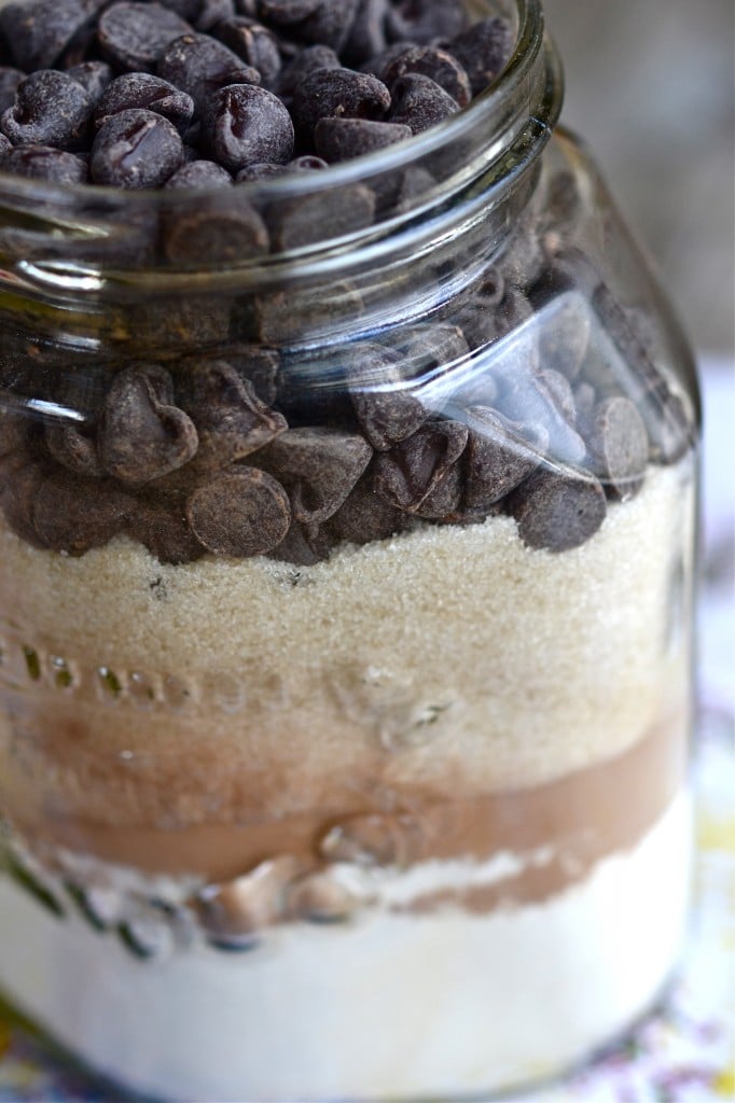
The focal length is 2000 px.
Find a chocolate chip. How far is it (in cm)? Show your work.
Position in the image: (143, 426)
Edge pixels: (140, 364), (147, 480)
Size in the image = √((147 - 140)² + (480 - 364)²) = 116 px
Real size ≈ 1.1 cm
Distance from the camera = focal length · real size / size in the image = 2000 · 1.1 / 116 = 19.0 cm
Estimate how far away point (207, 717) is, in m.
0.217
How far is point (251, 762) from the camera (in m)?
0.221
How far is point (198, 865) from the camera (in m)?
0.230
